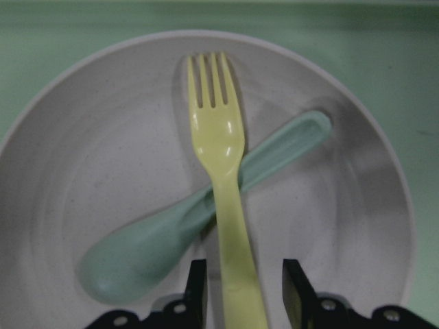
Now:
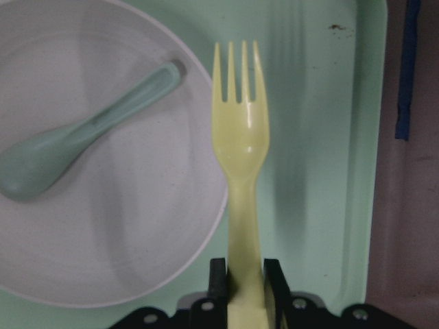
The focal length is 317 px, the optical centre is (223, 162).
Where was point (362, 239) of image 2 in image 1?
out of view
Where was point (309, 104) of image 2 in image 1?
out of view
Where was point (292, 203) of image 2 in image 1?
out of view
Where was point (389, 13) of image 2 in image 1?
out of view
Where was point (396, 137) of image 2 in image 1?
out of view
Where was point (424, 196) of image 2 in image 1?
out of view
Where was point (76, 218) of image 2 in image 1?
hidden
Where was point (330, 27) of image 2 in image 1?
out of view
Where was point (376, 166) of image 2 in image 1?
out of view
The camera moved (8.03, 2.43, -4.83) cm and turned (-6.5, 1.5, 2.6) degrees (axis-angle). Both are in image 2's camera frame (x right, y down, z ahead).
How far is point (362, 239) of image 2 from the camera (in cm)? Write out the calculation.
Same point in image 1: out of view, so can't triangulate
Depth ≈ 24.1 cm
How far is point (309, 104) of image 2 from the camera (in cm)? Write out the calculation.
Same point in image 1: out of view, so can't triangulate
Depth ≈ 22.1 cm
